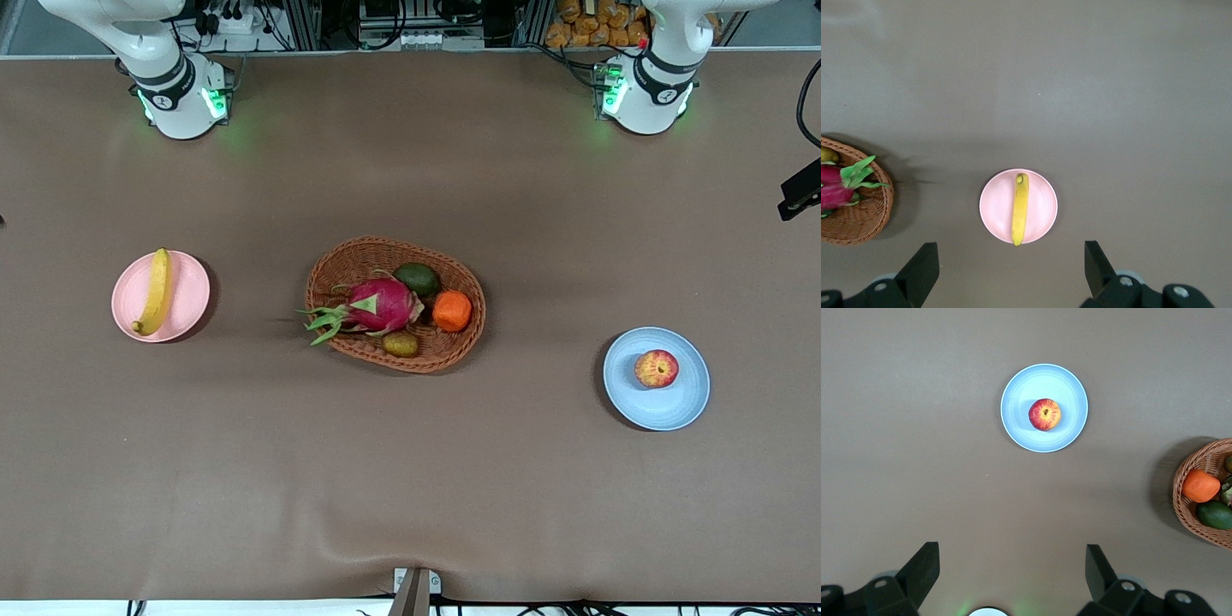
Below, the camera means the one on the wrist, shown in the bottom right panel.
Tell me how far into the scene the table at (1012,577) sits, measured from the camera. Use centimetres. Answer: 68.2
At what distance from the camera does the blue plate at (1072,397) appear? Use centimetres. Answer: 57.6
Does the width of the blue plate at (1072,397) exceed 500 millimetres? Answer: No.
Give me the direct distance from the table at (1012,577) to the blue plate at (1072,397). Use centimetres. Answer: 49.9
